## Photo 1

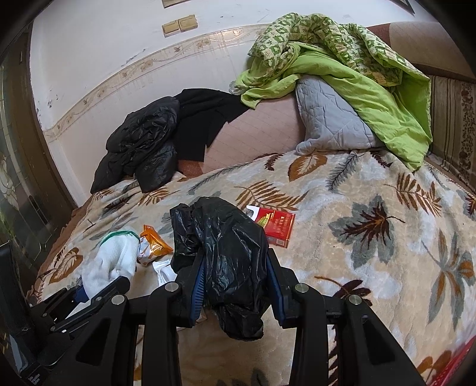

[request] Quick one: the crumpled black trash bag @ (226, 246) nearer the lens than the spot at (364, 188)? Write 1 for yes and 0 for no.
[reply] 1
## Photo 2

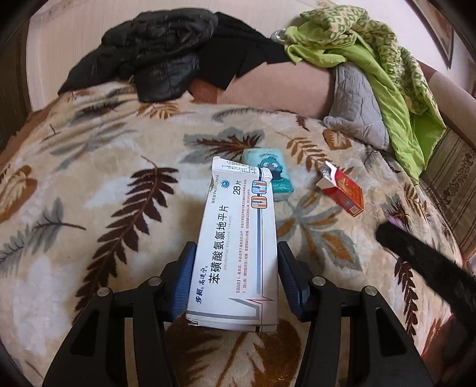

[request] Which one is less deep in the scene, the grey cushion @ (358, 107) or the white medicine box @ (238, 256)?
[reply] white medicine box
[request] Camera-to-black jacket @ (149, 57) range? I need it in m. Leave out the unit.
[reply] 0.315
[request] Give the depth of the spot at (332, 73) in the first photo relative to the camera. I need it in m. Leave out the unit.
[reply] 0.419
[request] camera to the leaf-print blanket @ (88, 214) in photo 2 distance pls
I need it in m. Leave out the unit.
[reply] 0.150
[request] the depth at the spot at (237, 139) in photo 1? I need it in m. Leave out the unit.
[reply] 0.600
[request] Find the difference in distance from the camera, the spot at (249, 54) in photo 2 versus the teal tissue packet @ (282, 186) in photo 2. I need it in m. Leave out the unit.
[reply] 0.208
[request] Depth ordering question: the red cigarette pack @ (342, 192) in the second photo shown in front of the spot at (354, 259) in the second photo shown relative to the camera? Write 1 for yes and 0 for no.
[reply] 0
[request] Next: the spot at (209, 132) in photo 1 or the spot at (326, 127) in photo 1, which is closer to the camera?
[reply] spot at (326, 127) in photo 1
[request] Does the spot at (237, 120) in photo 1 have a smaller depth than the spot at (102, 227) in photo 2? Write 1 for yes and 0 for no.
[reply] 0
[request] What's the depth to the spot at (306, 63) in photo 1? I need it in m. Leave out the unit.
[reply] 0.461
